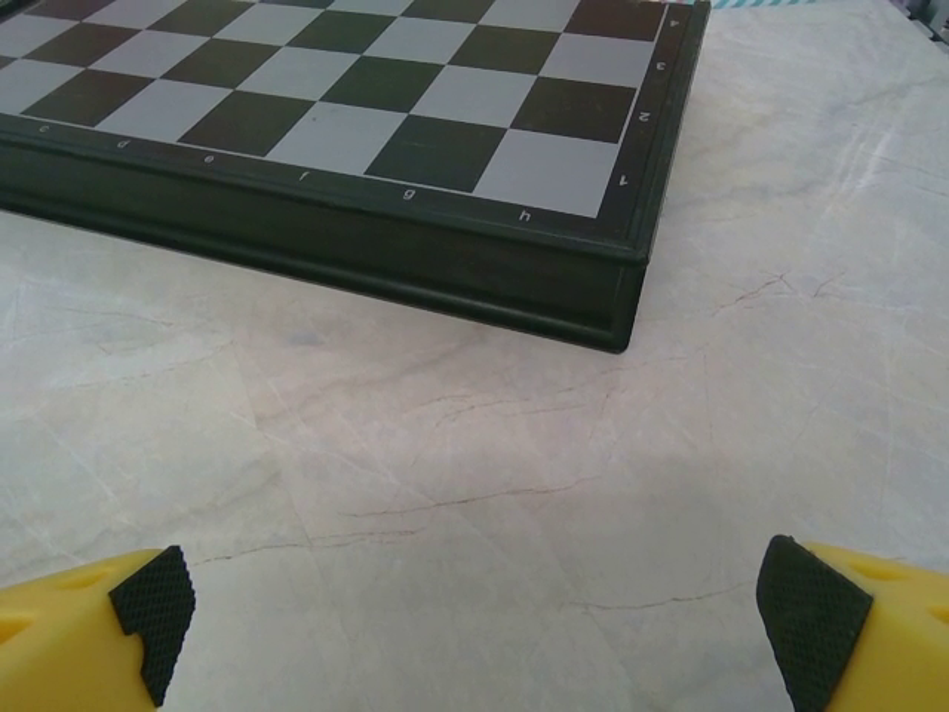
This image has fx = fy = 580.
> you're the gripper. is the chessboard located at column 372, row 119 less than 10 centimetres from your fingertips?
No
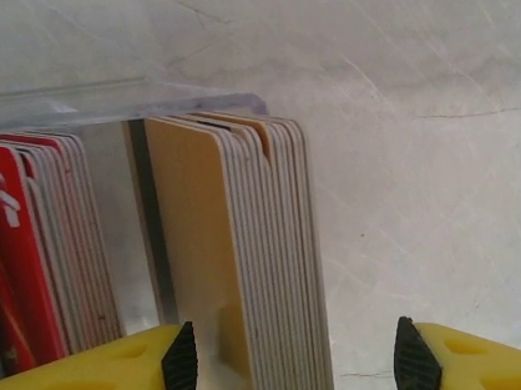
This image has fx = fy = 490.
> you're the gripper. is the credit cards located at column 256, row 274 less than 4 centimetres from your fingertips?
Yes
